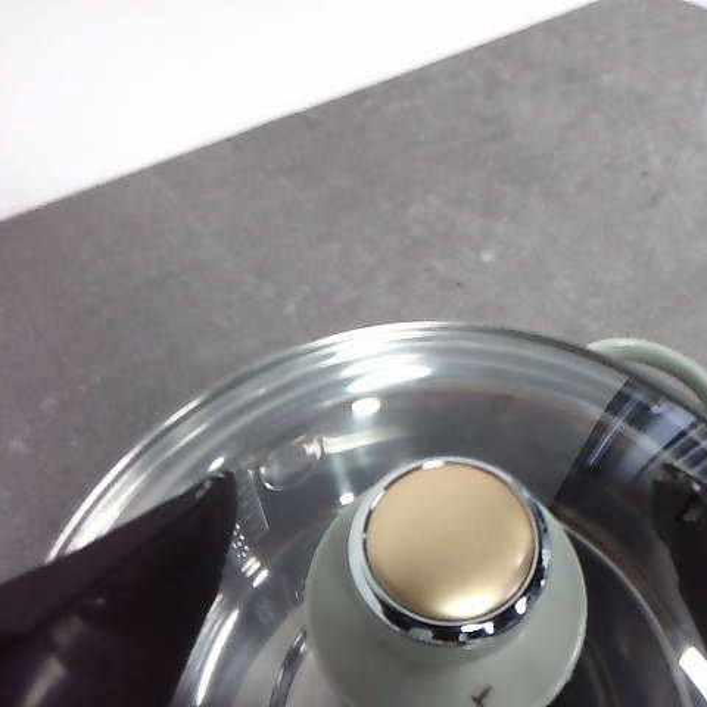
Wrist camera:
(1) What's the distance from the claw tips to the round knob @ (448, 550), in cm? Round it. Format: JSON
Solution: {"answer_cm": 3}
